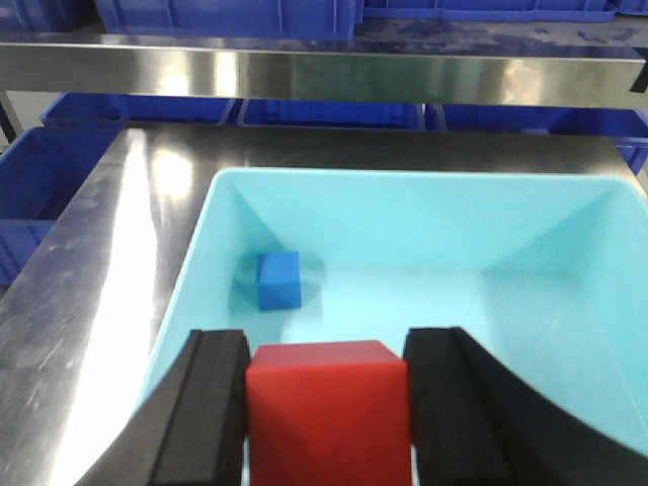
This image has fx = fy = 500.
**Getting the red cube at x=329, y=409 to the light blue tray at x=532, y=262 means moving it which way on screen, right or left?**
Right.

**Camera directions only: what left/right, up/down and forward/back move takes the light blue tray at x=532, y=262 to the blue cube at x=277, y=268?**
0.218 meters left; 0.002 meters down; 0.039 meters back.

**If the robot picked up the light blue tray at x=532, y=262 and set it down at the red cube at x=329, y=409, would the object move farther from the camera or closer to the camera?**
Closer.

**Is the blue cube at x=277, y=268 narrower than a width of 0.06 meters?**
Yep.

